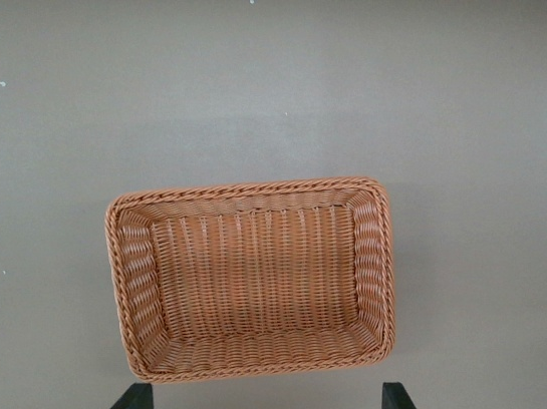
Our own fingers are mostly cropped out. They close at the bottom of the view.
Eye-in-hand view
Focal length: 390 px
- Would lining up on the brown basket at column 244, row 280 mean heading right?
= No.
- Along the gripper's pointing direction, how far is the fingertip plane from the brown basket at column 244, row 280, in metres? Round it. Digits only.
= 0.37
